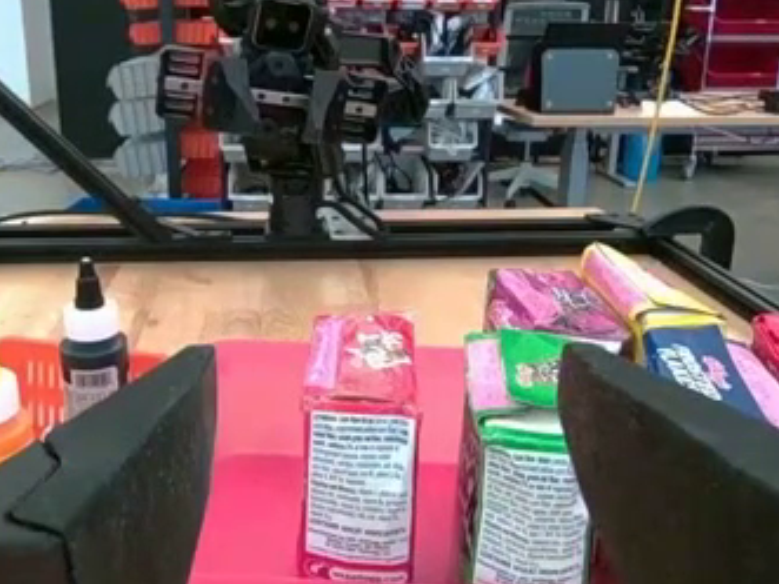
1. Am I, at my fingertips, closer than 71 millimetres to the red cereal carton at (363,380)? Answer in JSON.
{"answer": false}
